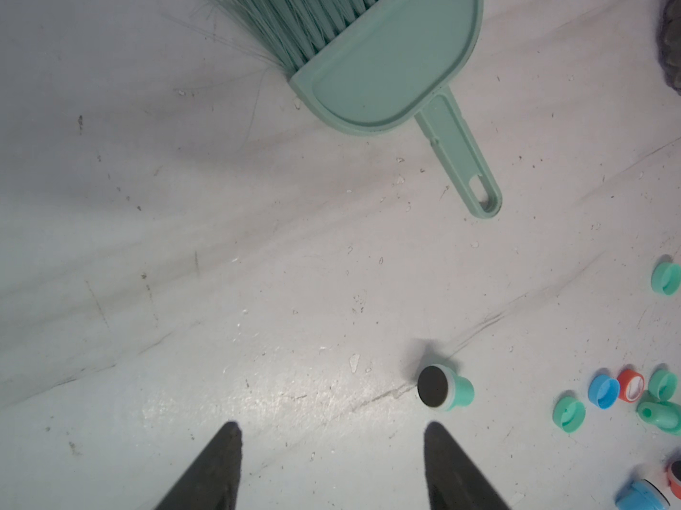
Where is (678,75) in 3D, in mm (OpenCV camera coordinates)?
(245, -122, 237)

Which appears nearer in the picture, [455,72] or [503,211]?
[455,72]

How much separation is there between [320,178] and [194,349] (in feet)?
0.355

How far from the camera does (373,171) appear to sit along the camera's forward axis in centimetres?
18.5

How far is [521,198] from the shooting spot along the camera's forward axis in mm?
221

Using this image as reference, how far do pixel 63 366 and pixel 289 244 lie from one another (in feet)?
0.394

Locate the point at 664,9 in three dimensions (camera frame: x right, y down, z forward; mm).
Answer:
(232, -165, 235)

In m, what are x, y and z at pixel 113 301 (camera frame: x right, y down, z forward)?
(-0.109, 0.021, 0.153)

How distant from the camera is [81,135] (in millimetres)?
140

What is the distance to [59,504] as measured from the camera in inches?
6.29

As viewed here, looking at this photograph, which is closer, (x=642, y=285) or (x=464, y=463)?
(x=464, y=463)

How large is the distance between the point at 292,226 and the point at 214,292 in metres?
0.052

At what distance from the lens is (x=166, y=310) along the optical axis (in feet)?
0.530

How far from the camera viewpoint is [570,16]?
21.1 centimetres

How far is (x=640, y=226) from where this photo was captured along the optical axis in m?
0.265

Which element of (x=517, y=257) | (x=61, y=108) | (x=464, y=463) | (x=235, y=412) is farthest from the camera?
(x=517, y=257)

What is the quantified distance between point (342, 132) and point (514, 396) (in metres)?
0.223

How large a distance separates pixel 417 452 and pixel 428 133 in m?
0.200

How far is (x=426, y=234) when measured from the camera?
20.2cm

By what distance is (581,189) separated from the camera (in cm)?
23.7

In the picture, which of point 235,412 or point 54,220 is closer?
point 54,220

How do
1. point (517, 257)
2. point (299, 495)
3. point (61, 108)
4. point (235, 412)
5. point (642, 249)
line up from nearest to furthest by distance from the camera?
point (61, 108), point (235, 412), point (299, 495), point (517, 257), point (642, 249)

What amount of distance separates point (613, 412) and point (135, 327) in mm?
387
